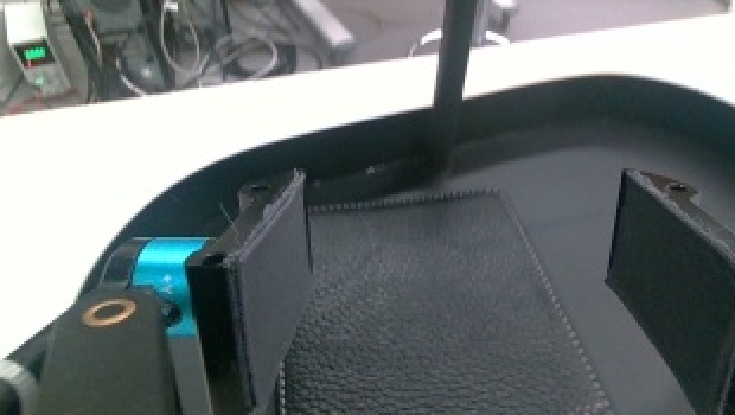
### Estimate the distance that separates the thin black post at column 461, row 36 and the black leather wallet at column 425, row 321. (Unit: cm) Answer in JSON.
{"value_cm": 10.6}

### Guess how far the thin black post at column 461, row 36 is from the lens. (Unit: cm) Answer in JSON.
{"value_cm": 19.2}

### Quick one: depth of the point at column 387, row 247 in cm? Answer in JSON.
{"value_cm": 20.5}

